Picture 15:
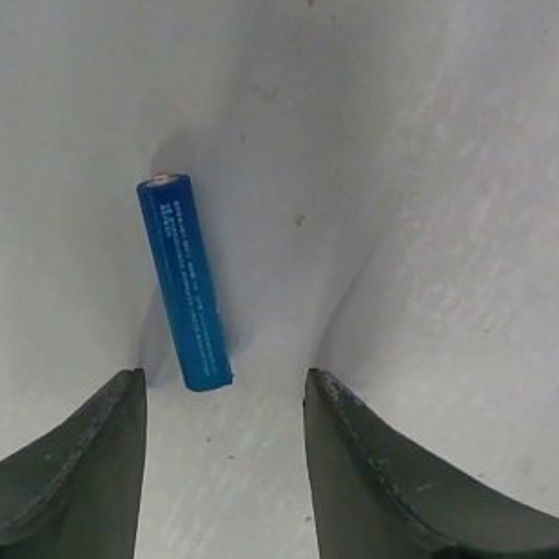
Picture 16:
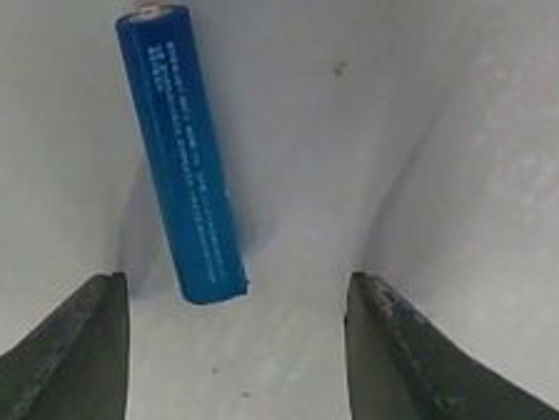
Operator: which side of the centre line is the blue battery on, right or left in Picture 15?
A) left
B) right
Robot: A
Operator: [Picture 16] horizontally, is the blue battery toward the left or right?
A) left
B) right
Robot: A
